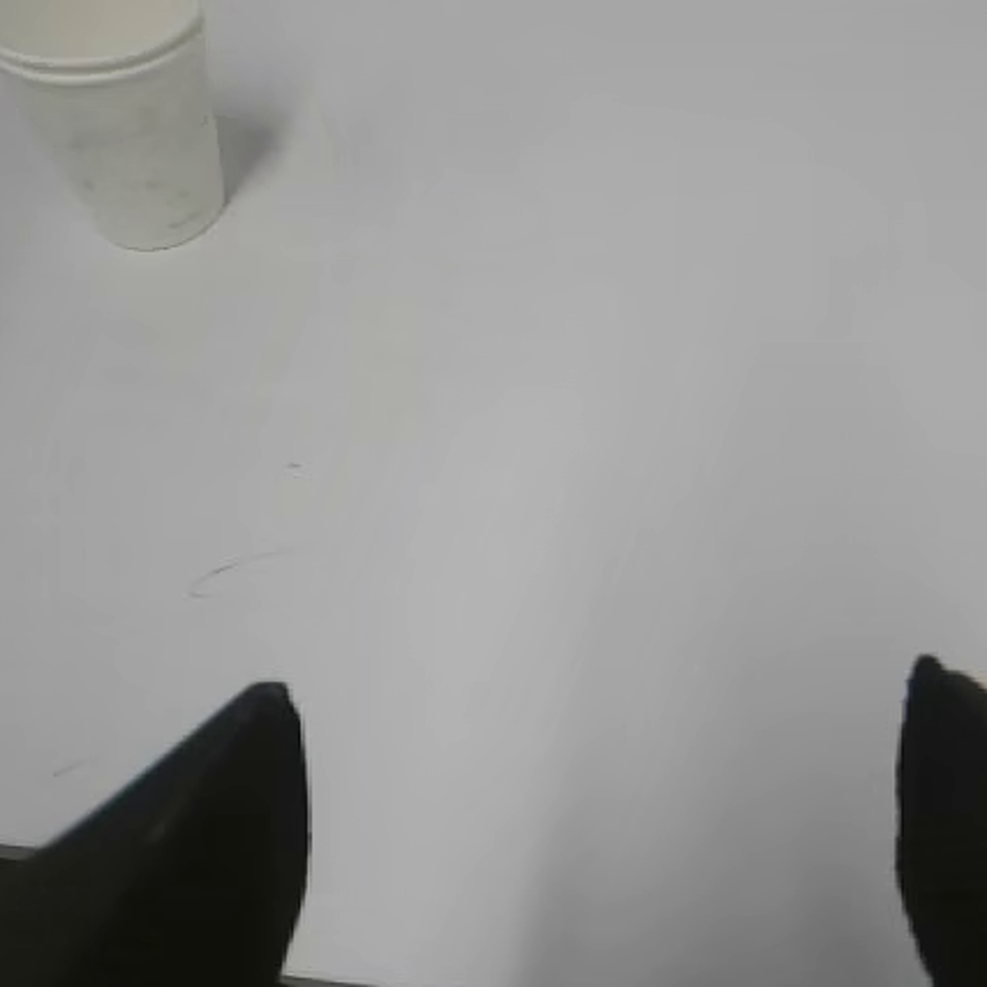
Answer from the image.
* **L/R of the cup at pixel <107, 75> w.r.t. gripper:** Left.
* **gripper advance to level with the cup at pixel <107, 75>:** 32 cm.
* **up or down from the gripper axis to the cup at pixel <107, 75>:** Up.
